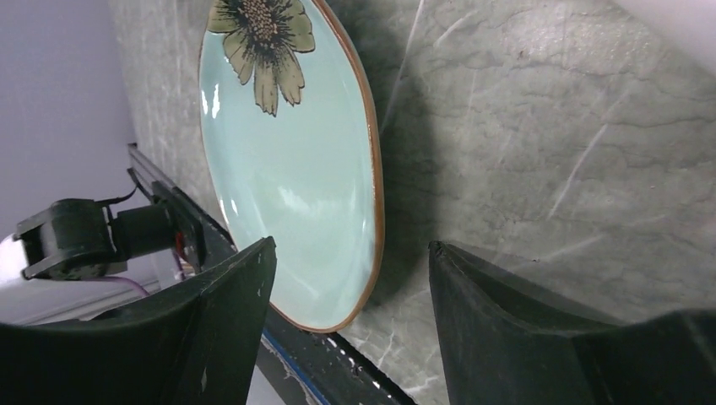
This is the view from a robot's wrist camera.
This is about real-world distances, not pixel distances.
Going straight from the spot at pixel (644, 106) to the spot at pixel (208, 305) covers 11.6 centimeters.
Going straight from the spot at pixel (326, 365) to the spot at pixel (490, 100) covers 21.0 centimeters.
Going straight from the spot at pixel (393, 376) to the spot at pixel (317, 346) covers 7.6 centimeters.
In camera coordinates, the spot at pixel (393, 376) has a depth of 19.7 centimeters.
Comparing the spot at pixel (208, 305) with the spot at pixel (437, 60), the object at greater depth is the spot at pixel (437, 60).
